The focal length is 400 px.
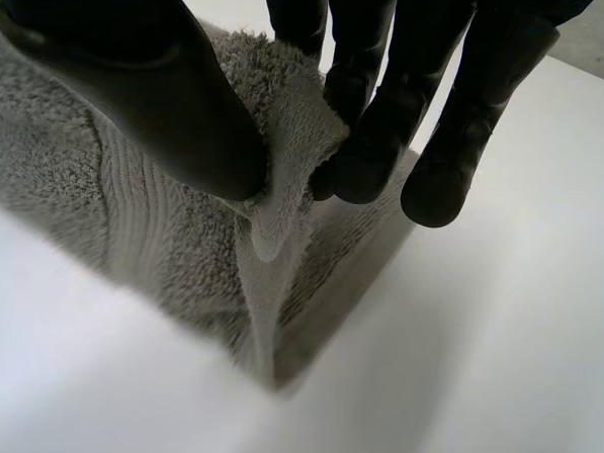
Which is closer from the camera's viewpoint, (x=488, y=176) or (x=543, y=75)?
(x=488, y=176)

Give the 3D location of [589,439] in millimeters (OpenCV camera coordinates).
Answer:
(143, 106, 195)

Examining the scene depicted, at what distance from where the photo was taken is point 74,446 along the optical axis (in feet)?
0.515

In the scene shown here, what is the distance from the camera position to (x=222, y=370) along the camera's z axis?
0.597 ft

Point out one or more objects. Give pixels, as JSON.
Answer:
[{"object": "towel", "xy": [279, 181]}]

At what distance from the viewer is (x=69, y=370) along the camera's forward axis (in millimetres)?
171

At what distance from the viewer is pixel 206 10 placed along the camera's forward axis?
18.49 inches

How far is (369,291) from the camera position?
221 millimetres

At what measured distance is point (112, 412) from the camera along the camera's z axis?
0.544ft

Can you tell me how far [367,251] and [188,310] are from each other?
0.107 meters

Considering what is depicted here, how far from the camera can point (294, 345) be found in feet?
0.645

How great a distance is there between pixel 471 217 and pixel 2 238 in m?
0.282

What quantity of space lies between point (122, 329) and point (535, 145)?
1.206 feet

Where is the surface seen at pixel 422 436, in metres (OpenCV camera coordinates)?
(0.056, 0.098, 0.184)

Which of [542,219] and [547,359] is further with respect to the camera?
[542,219]

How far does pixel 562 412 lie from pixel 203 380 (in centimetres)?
18.0

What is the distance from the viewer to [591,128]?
406 millimetres

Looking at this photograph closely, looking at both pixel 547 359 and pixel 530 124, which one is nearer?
pixel 547 359
